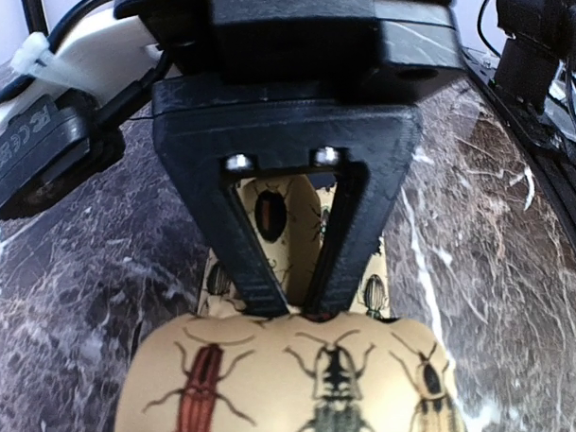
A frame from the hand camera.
The point at 322,164 or the point at 357,384: which one is farther away from the camera?
1) the point at 322,164
2) the point at 357,384
1
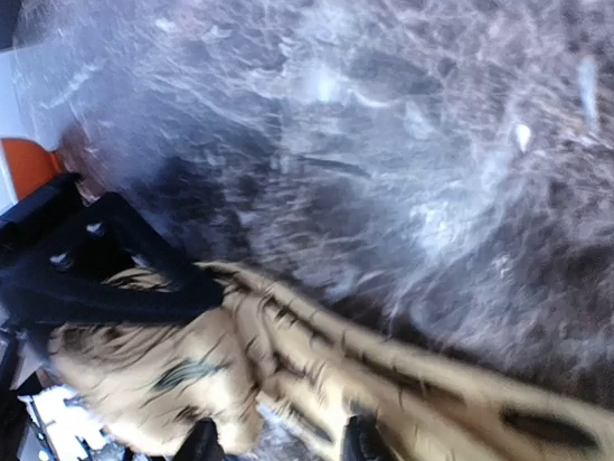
The point at 460,351 or the point at 170,346: which one is farther away from the camera?
1) the point at 460,351
2) the point at 170,346
2
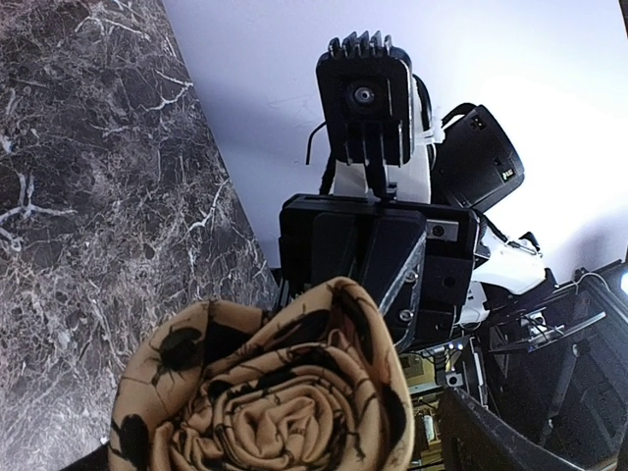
The point at 240,73 or the point at 38,152: which one is farther away from the camera?
1) the point at 38,152
2) the point at 240,73
2
